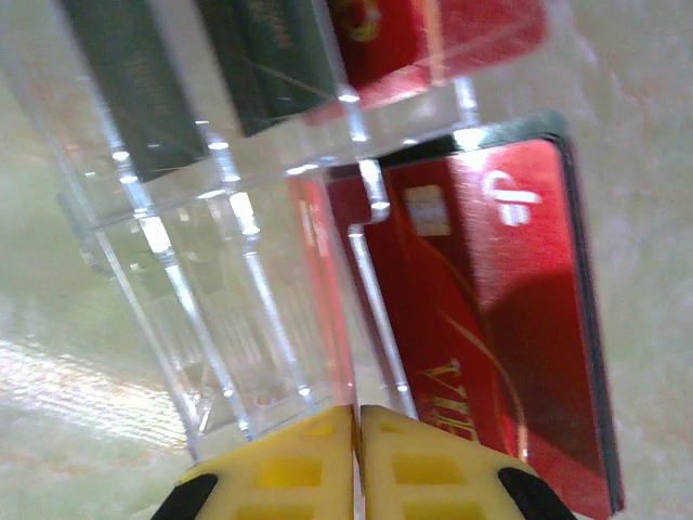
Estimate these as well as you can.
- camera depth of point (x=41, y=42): 5.5 inches
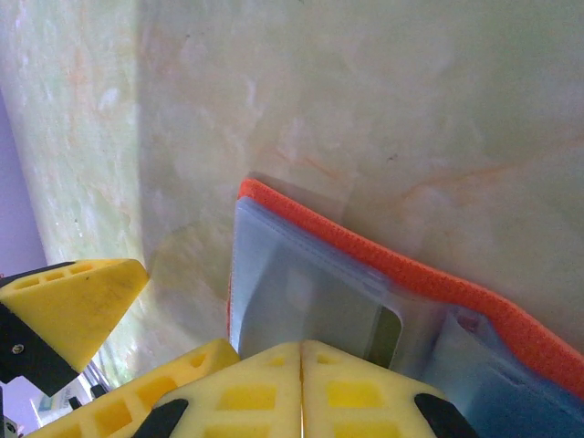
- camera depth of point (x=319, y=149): 3.5 inches
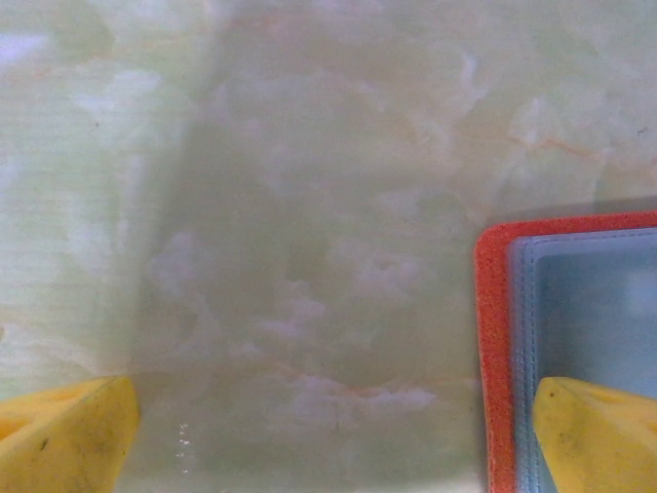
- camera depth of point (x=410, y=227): 3.9 inches
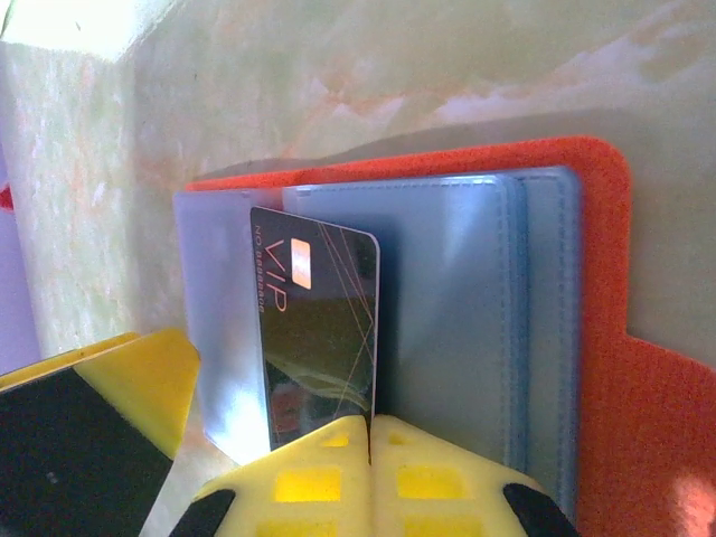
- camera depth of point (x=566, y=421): 2.9 inches
